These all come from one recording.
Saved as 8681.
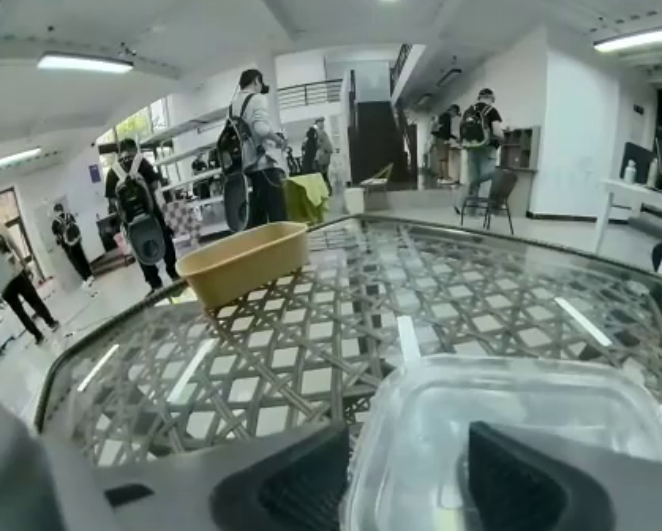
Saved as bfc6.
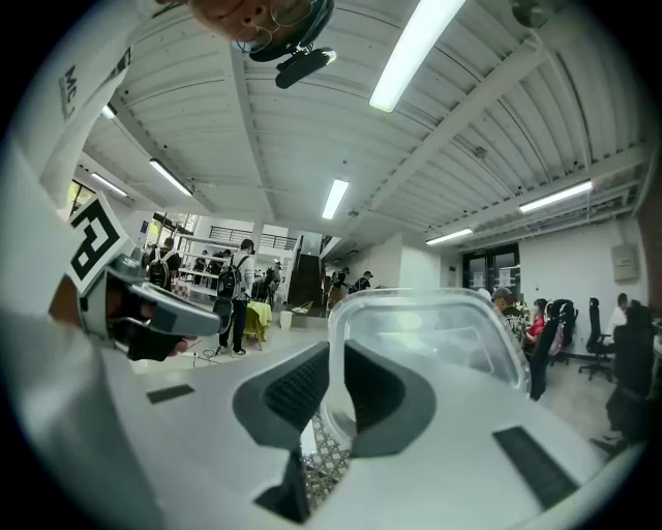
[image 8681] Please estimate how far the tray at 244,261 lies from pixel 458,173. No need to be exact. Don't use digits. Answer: five hundred eighteen centimetres
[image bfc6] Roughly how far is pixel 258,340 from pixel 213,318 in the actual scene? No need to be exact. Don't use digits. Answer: two hundred sixty-six centimetres
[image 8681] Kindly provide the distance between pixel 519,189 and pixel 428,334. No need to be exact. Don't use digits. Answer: three hundred sixty-eight centimetres
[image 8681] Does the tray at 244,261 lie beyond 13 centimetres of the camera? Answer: yes
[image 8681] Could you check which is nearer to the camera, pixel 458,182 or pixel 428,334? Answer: pixel 428,334
